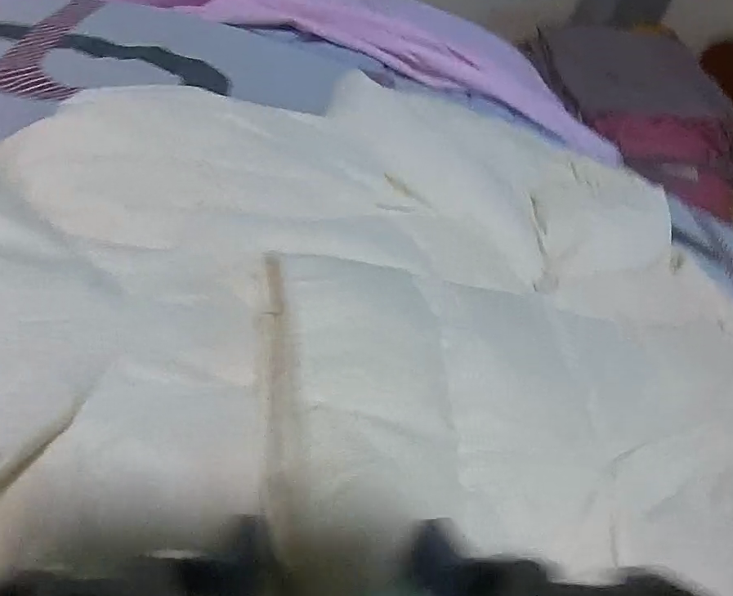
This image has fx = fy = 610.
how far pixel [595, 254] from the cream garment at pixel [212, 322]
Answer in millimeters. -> approx. 210 millimetres
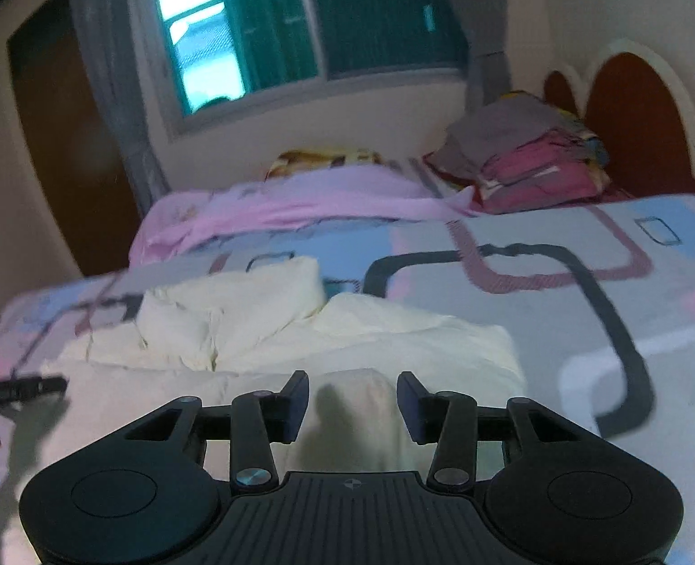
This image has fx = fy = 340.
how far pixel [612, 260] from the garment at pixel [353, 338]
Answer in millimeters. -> approx. 312 millimetres
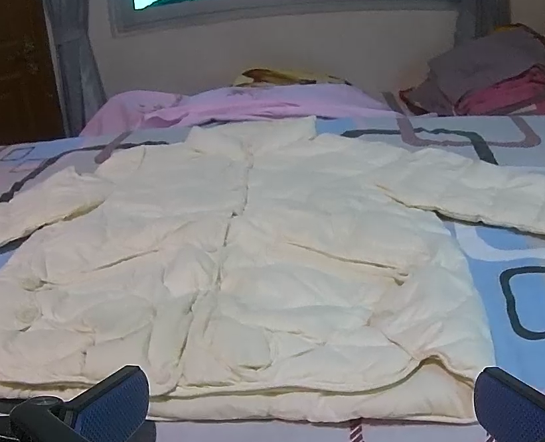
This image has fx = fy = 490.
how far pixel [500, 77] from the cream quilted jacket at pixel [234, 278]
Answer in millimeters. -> approx. 1417 millimetres
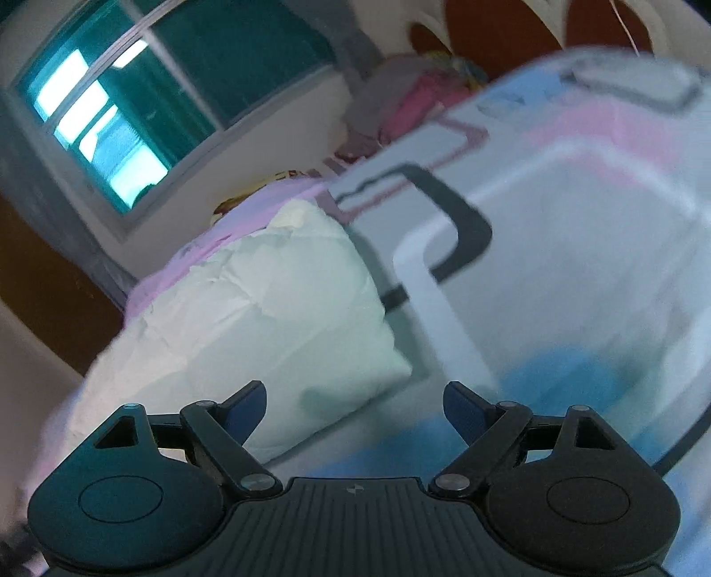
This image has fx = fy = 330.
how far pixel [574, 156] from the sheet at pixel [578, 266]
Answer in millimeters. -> approx. 147 millimetres
